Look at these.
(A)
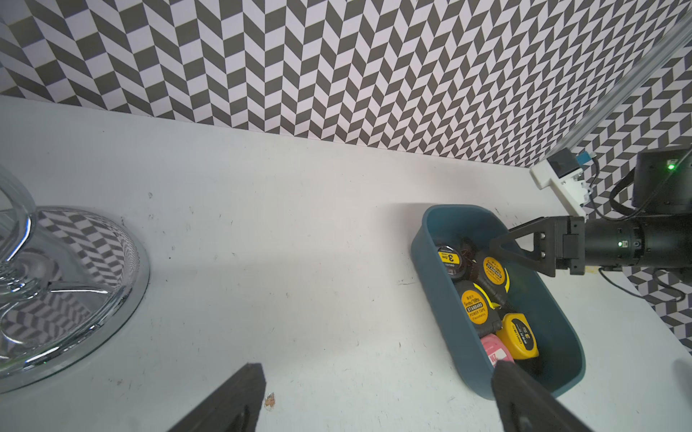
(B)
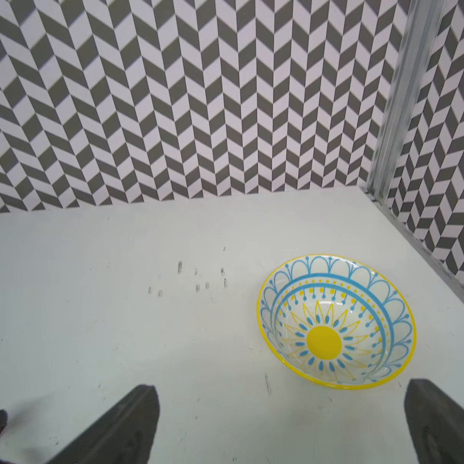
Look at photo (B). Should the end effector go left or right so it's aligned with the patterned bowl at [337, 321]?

My answer: right.

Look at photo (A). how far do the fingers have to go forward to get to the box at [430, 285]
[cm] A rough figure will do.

That'd be 19 centimeters.

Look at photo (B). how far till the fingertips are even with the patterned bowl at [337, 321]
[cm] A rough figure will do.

That'd be 13 centimeters.

